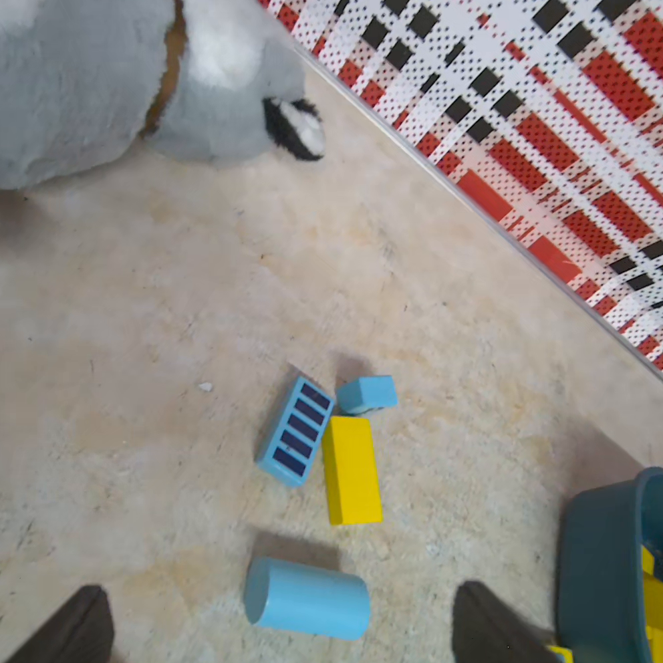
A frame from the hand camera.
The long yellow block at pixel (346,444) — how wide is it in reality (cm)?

3.3 centimeters.

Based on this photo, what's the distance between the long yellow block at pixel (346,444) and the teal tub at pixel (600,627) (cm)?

20.3 centimeters.

